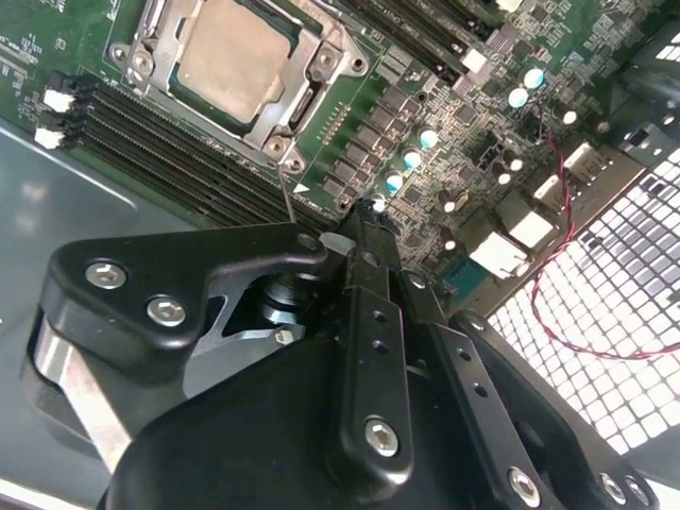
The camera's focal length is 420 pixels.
Question: How far is the spot at <539, 436> from where the picture was taken? Report lengths in centimeters.
Answer: I'd say 9.1 centimeters.

Question: Which of the spot at <328, 322> and the spot at <307, 165> is the camera farther from?
Answer: The spot at <307, 165> is farther.

Question: Depth of the spot at <90, 384> from the viewer? Report lengths in centimeters.
Answer: It's roughly 6.5 centimeters from the lens.

Question: How far does the spot at <539, 436> sit from the spot at <166, 92>? Report lengths in centimeters.
Answer: That's roughly 19.8 centimeters.

Question: Depth estimate for the spot at <287, 162>, please. Report lengths in centimeters.
Answer: The camera is 21.1 centimeters from the spot at <287, 162>.

Question: How far is the spot at <166, 92> from me, looking through this camera? Report lengths in centimeters.
Answer: That's 19.5 centimeters.

Question: Based on this photo, what's the distance between the spot at <215, 333> and the spot at <287, 162>? Report lengths in centimeters.
Answer: Close to 13.4 centimeters.

